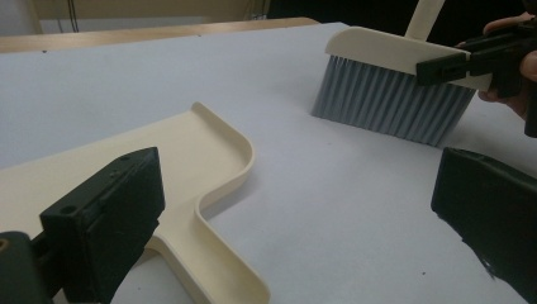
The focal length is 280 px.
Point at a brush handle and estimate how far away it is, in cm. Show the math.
Position in the image: (414, 29)
Endpoints: (413, 14), (434, 22)
Apparent size = √((434 - 413)² + (22 - 14)²) = 22 px
True size ≈ 2.1 cm
Depth = focal length × true size / apparent size = 280 × 2.1 / 22 = 26.7 cm
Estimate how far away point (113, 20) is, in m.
1.306
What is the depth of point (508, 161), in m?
0.309
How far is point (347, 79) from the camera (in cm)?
28.5
